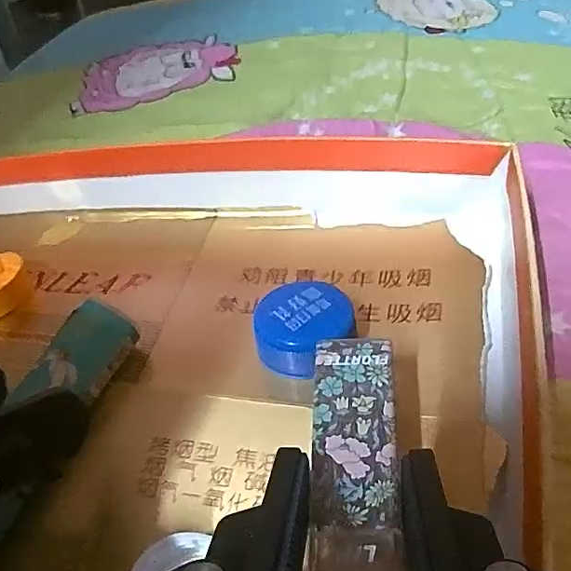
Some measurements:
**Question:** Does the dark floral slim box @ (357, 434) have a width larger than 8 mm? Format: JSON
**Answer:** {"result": true}

